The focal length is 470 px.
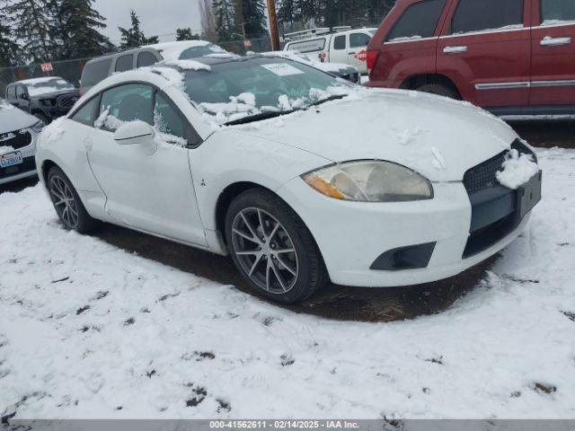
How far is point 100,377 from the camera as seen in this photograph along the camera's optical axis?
93.0 inches

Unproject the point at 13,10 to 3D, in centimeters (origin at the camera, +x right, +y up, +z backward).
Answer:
(-2055, 1537, -3481)

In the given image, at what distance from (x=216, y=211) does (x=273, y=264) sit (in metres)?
0.51

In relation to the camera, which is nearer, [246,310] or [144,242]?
[246,310]

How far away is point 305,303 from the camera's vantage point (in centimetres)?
280

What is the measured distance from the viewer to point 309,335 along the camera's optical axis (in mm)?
2484

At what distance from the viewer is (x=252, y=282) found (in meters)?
2.92

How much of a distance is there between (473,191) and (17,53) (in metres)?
41.0

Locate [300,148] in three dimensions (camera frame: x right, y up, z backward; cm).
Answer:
(7, 37, -255)

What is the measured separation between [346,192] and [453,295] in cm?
92

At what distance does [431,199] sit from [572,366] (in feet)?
3.09

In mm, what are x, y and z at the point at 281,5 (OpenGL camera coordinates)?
(-651, 23374, -51812)

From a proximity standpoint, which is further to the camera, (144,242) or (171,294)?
(144,242)

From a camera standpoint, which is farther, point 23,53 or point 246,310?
point 23,53

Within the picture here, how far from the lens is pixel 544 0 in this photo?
4812mm

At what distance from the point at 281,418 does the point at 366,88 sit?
9.05 ft

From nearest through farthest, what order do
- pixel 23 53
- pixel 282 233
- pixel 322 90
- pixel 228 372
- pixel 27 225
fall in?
pixel 228 372
pixel 282 233
pixel 322 90
pixel 27 225
pixel 23 53

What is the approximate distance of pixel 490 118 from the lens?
10.3ft

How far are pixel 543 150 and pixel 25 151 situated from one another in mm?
6798

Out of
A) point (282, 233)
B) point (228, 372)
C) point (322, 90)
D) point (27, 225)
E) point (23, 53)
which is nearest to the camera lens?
point (228, 372)

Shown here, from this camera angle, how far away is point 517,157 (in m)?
2.74

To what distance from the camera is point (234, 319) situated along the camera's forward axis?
8.90 ft

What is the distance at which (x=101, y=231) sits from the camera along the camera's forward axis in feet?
14.9
